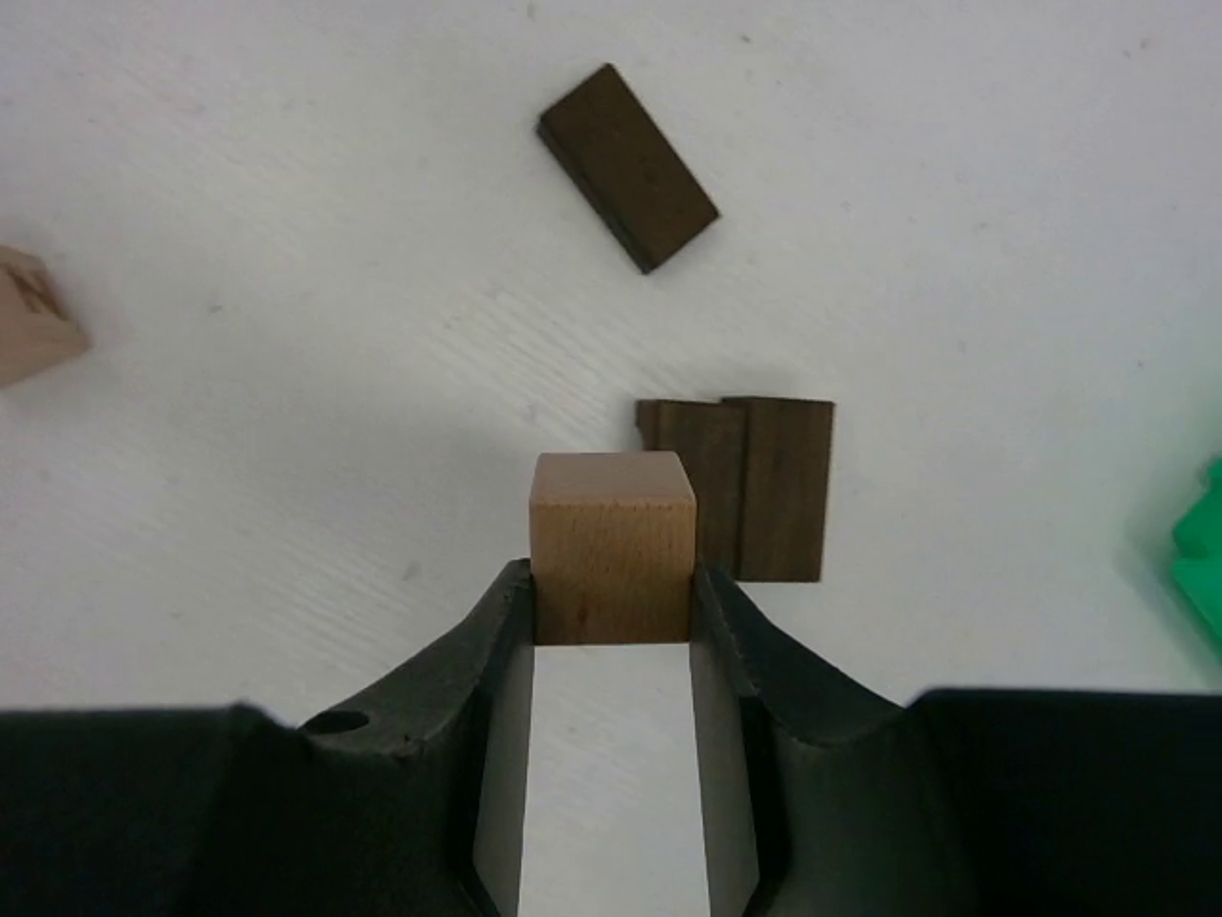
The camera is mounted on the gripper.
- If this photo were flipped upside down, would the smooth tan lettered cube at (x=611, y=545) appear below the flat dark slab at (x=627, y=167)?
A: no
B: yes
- A
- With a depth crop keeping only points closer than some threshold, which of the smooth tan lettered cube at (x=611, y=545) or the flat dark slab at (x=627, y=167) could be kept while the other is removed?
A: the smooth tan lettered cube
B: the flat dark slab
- A
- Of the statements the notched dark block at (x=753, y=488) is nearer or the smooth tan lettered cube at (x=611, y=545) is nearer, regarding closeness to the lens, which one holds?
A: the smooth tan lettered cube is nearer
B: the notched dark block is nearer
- A
